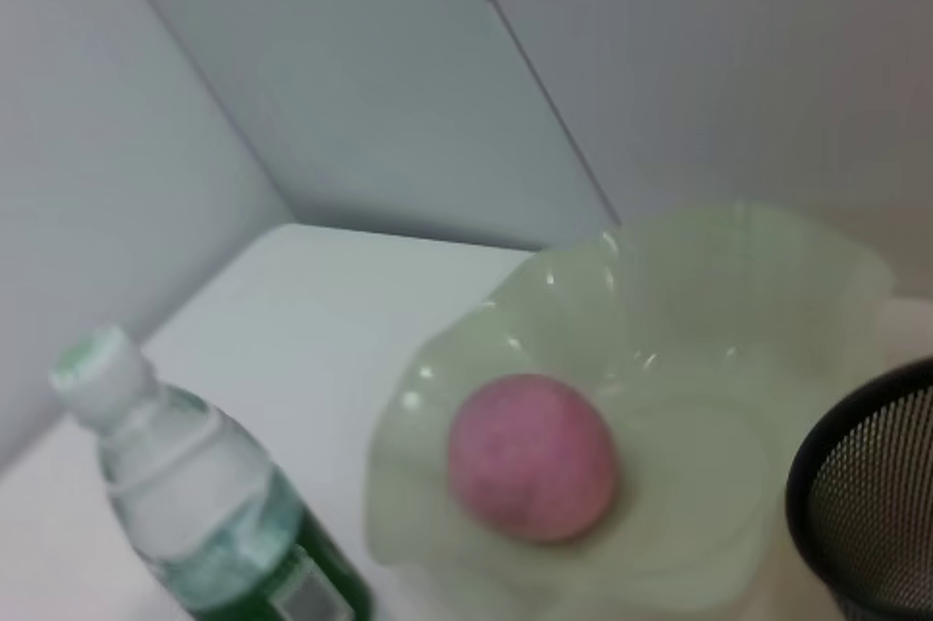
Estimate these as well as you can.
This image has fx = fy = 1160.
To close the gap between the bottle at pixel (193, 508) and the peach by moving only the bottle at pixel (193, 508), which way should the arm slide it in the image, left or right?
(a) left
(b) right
(b)
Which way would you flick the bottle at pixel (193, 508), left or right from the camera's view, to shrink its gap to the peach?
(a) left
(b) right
(b)
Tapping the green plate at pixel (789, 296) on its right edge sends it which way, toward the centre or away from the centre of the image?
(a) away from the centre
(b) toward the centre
(b)
